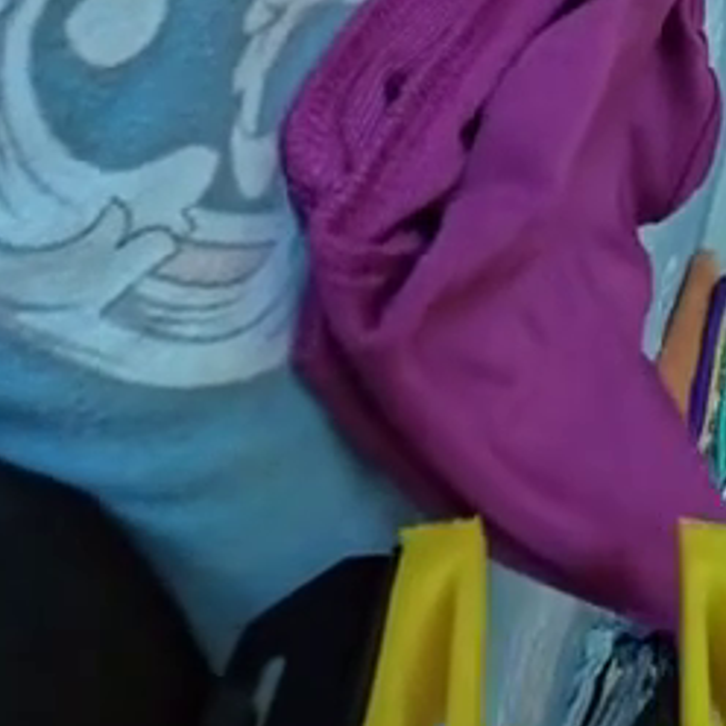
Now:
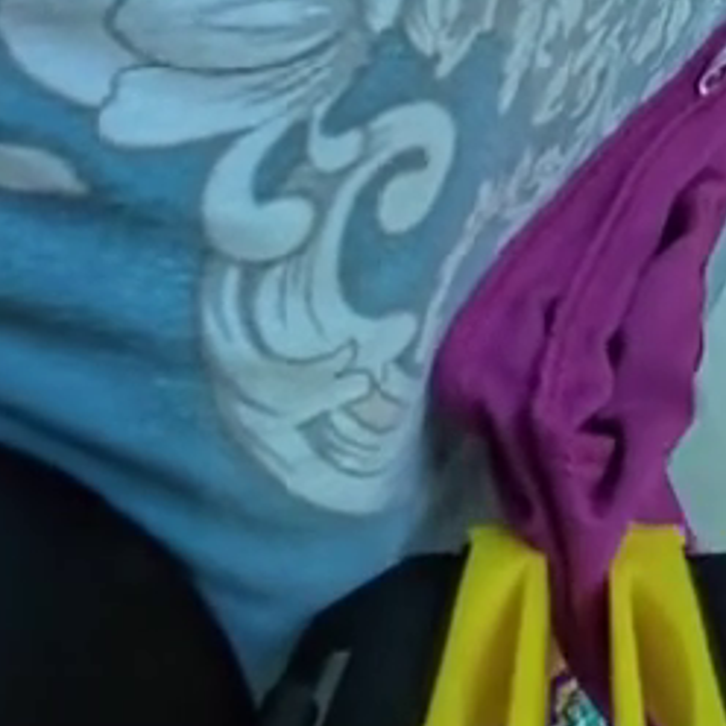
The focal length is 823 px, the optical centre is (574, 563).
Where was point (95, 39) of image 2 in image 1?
out of view
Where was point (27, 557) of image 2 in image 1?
out of view
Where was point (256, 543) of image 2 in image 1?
[128, 446]
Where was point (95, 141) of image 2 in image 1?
out of view
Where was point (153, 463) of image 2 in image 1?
out of view
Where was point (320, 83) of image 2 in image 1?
out of view
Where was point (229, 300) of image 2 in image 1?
out of view
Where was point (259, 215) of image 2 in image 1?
out of view
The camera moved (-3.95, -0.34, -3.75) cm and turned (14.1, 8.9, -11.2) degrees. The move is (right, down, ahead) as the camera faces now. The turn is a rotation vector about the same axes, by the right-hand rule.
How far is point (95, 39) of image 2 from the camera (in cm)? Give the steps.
Match in image 1: out of view, so can't triangulate
Estimated depth ≈ 8.6 cm
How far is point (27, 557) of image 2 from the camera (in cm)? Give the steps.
Match in image 1: out of view, so can't triangulate
Estimated depth ≈ 14.2 cm
